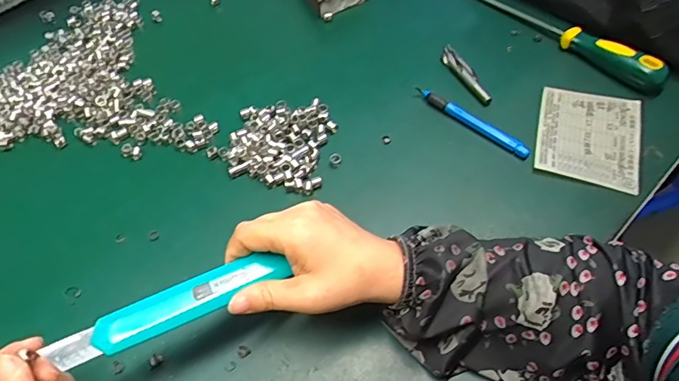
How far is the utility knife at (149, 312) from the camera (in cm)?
29.8
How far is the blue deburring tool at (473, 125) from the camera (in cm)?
44.3
